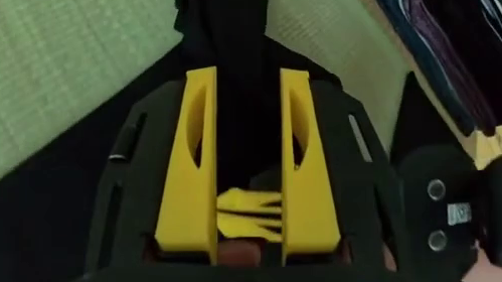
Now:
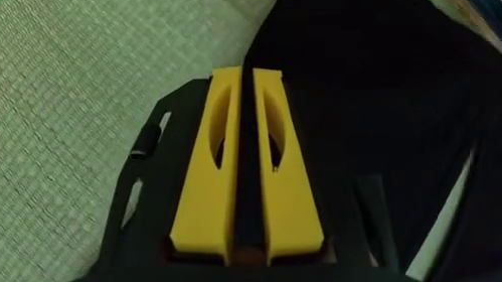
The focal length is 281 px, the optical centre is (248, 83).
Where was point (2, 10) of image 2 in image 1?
out of view
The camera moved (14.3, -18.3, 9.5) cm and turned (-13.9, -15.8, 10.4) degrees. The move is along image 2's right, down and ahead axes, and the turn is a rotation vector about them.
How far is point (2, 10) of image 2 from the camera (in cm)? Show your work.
Match in image 1: out of view, so can't triangulate
Depth ≈ 22.0 cm
